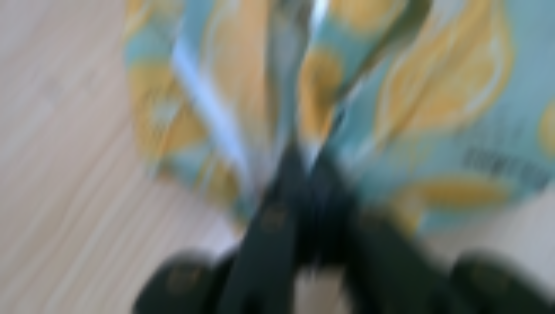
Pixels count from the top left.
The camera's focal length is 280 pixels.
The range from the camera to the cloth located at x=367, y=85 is 96 millimeters.
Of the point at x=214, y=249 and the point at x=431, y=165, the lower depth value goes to the point at x=431, y=165.
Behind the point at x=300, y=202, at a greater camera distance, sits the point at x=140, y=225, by 67 millimeters.
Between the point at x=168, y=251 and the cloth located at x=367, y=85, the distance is 118 millimeters.
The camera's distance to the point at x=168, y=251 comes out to 138 millimeters.
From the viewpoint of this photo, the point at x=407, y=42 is 123 millimeters away.
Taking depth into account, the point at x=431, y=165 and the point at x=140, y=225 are 135 millimeters apart.
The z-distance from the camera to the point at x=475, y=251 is 116 millimeters.
